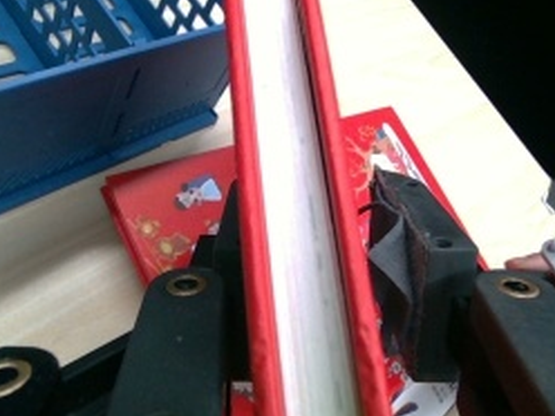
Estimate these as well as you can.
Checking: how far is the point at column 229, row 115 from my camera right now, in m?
0.350
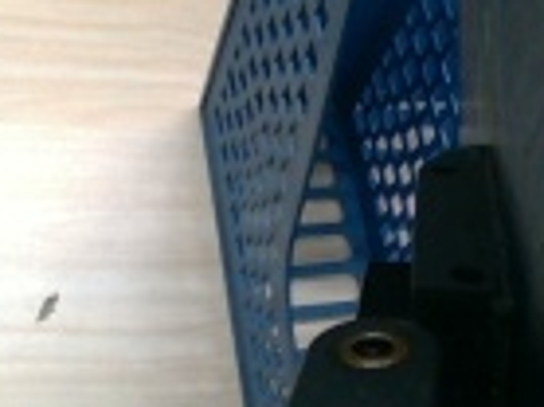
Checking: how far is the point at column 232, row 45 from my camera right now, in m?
0.433
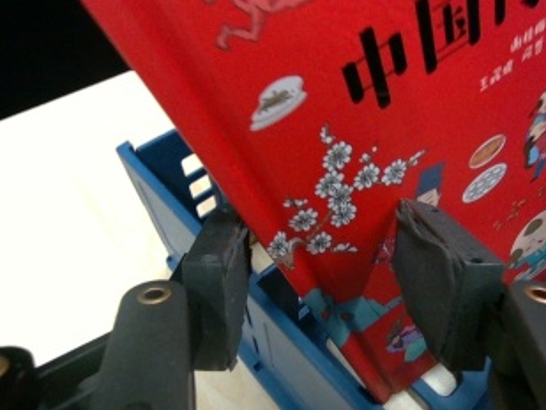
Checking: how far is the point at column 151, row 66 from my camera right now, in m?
0.068
